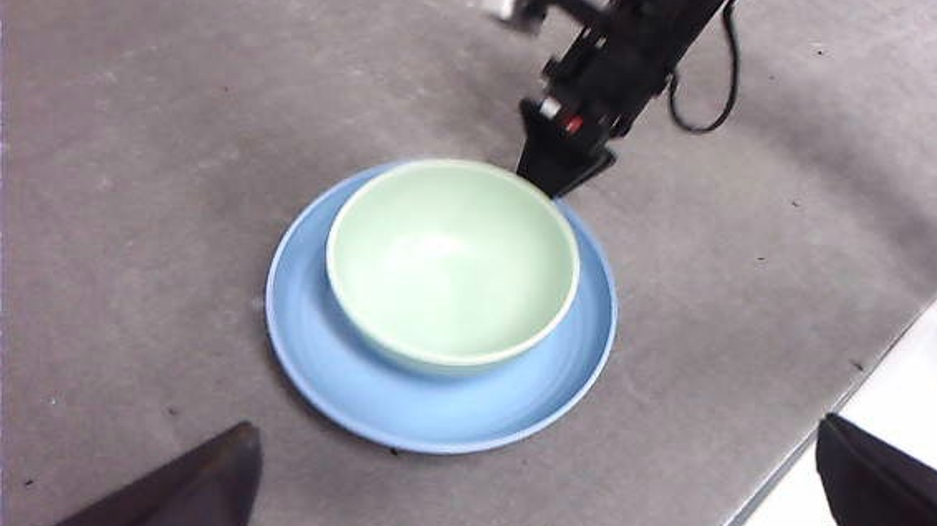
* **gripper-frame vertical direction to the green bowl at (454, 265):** down
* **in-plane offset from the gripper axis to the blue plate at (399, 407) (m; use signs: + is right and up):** -0.082, -0.158
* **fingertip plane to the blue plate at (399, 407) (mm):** 266
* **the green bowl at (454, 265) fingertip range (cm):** 37.1
